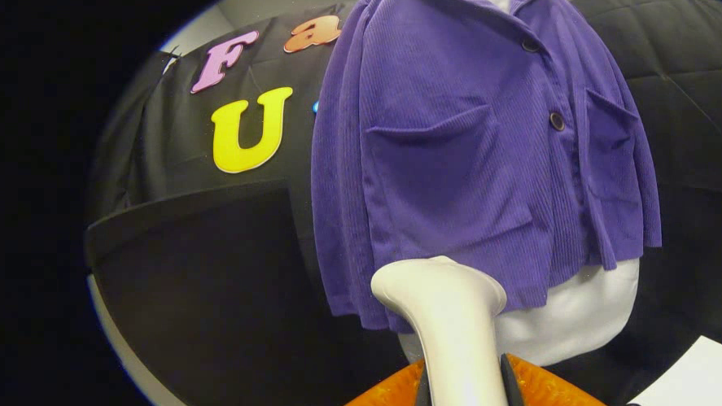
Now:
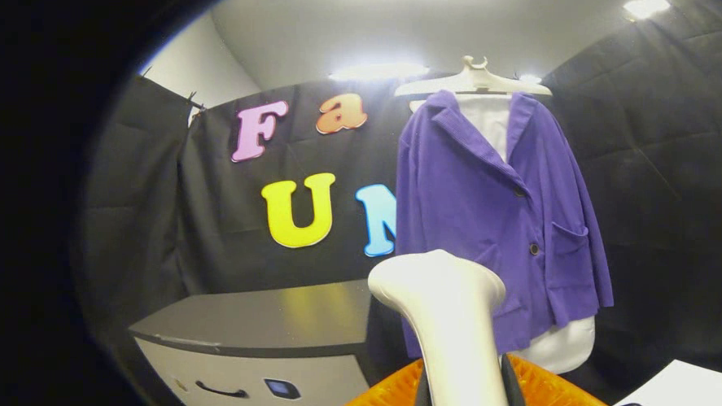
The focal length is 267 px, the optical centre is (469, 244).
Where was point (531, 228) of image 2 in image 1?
[550, 90]
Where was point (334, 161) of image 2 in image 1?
[296, 77]
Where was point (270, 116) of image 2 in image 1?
[238, 46]
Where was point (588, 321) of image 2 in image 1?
[631, 266]
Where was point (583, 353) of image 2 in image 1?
[619, 320]
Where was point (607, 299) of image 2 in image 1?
[654, 234]
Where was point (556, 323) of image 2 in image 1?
[596, 256]
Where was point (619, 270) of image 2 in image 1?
hidden
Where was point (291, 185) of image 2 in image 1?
[243, 104]
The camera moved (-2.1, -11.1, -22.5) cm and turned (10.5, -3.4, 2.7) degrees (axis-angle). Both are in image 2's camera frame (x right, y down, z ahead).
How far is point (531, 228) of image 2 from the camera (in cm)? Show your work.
Match in image 1: (550, 90)
Lens distortion: too large to triangulate
Depth by eye ≈ 47.8 cm
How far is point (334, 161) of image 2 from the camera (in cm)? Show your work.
Match in image 1: (296, 77)
Lens distortion: too large to triangulate
Depth by eye ≈ 92.9 cm
